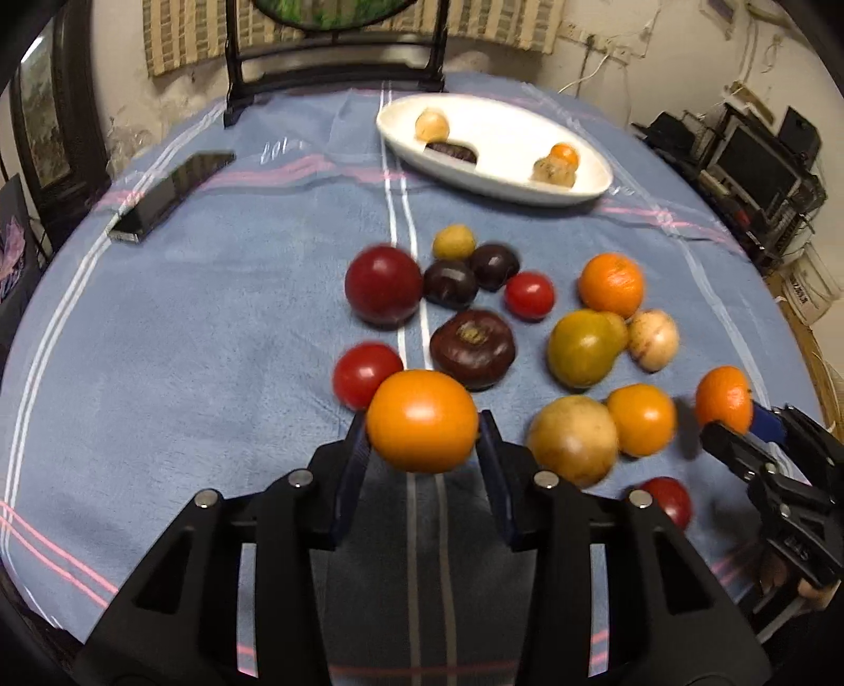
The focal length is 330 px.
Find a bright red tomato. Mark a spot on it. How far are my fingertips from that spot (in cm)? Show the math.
Where the fingertips would meet: pixel (421, 419), depth ≈ 13.1 cm
Bright red tomato: pixel (364, 365), depth ≈ 13.0 cm
Forward = object depth − fingertip depth = 13.0 − 13.1 = -0.1 cm
Right of the fingertips ≈ -2.3 cm
Down from the fingertips ≈ -2.2 cm
Straight-line distance = √(forward² + right² + down²) = √((-0.1)² + (-2.3)² + (-2.2)²) = 3.2 cm
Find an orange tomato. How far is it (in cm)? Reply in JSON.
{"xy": [420, 415], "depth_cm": 9.7}
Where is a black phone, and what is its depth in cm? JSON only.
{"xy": [168, 193], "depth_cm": 22.9}
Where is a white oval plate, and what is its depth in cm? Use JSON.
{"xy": [508, 136], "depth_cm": 33.9}
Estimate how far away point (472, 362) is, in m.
0.148
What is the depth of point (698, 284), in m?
0.236
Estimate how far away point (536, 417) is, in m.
0.138
